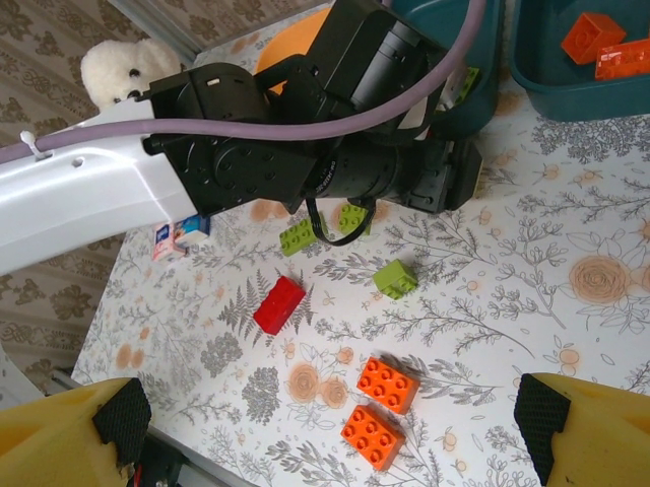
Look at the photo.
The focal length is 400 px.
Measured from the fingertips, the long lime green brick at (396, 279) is 11.2 inches away.
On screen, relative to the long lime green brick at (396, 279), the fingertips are lower.
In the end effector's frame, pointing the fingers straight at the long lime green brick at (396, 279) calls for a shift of 2.6 inches to the right and 4.6 inches down.
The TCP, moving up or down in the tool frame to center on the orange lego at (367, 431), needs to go 8.8 inches down.
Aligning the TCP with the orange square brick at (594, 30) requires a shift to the right.
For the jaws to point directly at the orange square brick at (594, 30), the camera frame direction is up.
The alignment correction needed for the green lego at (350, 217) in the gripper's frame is 1.1 inches to the right and 3.5 inches down.
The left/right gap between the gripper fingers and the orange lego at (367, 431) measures 1.4 inches to the right.
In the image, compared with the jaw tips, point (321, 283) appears higher.
